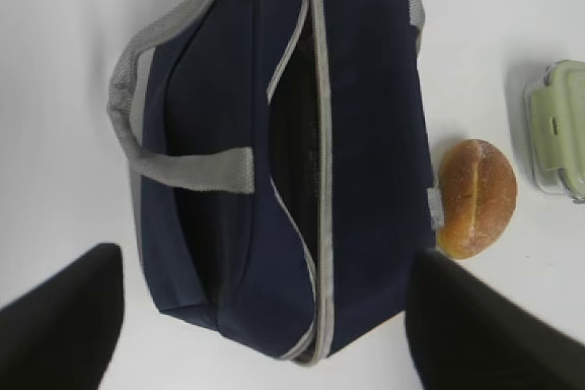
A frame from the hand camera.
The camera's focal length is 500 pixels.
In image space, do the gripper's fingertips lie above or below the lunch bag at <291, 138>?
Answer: The gripper's fingertips appear below the lunch bag at <291, 138> in the photo.
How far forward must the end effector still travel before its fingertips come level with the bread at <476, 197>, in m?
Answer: 0.30 m from the fingertips.
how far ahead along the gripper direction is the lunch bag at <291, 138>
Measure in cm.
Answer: It's 16 cm.
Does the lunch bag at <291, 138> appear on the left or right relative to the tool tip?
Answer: I'd say right.
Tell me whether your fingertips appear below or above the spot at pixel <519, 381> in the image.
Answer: In the image, the fingertips are above the spot at pixel <519, 381>.
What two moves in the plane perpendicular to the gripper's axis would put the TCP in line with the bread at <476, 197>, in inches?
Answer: You'd move 7 in to the right and 5 in down.
